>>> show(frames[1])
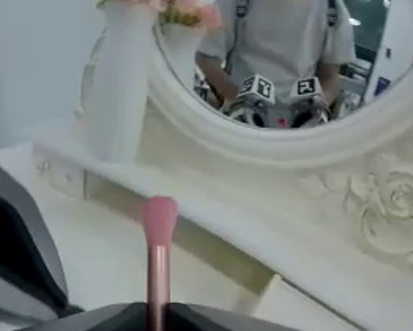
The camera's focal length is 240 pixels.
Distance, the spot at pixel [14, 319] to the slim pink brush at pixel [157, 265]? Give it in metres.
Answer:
0.084 meters or so.
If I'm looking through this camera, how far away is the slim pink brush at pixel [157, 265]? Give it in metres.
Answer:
It's 0.109 meters away.
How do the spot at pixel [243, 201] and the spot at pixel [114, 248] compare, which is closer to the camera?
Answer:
Going with the spot at pixel [114, 248].
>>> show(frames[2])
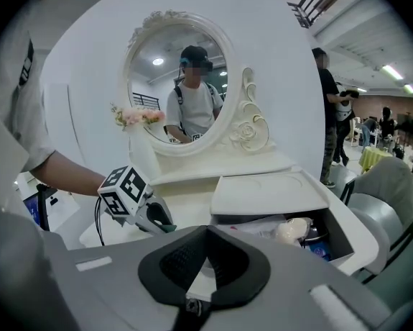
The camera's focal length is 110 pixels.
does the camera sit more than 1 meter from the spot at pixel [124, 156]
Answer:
no
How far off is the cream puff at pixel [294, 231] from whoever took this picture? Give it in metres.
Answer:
It's 0.122 meters away.
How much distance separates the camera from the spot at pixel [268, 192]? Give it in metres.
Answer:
Roughly 0.216 meters.
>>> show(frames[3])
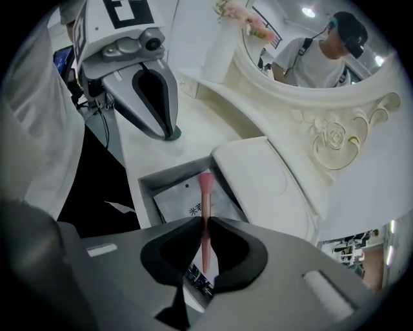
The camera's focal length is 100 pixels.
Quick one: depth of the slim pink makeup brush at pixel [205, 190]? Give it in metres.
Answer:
Its depth is about 0.123 meters.
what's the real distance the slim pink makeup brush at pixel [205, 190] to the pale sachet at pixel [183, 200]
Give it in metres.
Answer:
It comes to 0.048 meters.
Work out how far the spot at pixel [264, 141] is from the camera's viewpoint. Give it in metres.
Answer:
I'd say 0.182 meters.
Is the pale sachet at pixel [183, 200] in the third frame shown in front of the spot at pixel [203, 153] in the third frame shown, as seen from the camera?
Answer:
yes
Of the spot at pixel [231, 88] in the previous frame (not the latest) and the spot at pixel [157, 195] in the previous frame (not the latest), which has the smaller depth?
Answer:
Looks like the spot at pixel [157, 195] in the previous frame (not the latest).
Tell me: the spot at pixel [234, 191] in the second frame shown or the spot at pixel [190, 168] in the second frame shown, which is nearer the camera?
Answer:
the spot at pixel [234, 191] in the second frame shown
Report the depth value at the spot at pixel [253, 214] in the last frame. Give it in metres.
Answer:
That's 0.107 meters.
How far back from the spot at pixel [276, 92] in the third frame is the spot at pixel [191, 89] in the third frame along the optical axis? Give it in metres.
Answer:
0.140 meters farther.
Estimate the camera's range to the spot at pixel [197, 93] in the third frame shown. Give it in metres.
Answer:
Around 0.352 meters.
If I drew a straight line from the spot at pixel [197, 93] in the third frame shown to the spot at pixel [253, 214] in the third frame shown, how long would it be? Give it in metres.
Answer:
Just about 0.453 meters.
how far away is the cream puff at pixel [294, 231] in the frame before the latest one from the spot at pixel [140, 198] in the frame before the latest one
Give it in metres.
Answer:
approx 0.275 meters
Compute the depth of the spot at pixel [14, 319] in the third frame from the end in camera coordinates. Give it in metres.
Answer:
Somewhere near 0.084 meters.
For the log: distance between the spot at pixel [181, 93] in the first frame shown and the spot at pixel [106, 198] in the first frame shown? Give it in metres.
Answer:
About 0.232 meters.
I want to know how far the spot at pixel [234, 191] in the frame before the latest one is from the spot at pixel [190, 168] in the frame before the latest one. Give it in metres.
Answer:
The distance is about 0.253 meters.
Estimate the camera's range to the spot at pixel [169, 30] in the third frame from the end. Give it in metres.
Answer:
The spot at pixel [169, 30] in the third frame from the end sits about 0.396 meters away.
